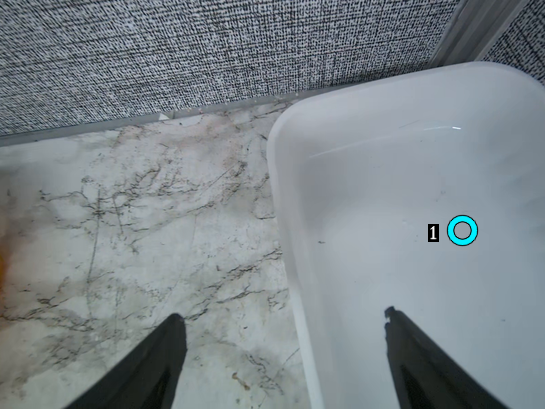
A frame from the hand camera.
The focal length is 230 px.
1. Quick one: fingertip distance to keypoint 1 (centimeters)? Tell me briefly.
Straight-line range from the fingertips to keypoint 1: 22.7 centimetres.
